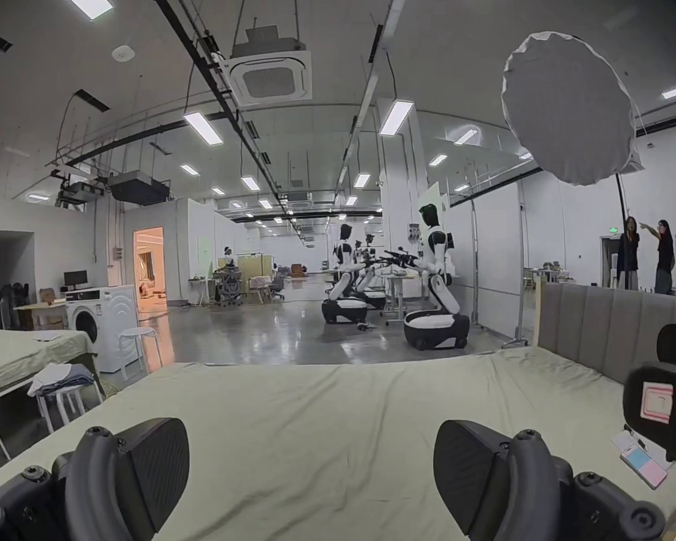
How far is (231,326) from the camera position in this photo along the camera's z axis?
427.6cm

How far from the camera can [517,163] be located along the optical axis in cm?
798.0

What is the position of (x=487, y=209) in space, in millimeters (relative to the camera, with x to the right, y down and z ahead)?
(1947, -825, 3086)

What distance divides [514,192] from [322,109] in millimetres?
5844

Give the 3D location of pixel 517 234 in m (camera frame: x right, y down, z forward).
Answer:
(1.977, -0.444, 2.518)

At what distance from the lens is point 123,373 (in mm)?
1715

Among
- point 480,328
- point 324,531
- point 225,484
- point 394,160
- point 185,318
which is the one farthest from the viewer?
point 394,160

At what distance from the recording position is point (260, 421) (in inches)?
25.62

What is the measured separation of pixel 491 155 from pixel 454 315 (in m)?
8.152

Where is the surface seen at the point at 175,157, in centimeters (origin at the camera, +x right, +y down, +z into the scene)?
(-555.2, -416.3, 769.0)

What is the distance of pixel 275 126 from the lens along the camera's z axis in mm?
7106

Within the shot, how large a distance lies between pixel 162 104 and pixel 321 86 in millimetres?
3853

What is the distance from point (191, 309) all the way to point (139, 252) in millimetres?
2866

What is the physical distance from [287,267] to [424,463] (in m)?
8.257

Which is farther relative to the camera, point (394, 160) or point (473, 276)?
point (394, 160)

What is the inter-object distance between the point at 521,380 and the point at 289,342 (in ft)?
9.306

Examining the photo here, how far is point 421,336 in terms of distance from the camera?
2.655m

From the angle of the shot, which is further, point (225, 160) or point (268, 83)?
point (225, 160)

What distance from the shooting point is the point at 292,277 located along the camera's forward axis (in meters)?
8.408

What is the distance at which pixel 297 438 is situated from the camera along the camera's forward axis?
0.575m

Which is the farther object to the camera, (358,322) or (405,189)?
(405,189)

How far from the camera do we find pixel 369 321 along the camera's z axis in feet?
14.057

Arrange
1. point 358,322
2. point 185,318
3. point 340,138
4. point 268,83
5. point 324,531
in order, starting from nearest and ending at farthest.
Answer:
point 324,531
point 268,83
point 358,322
point 185,318
point 340,138
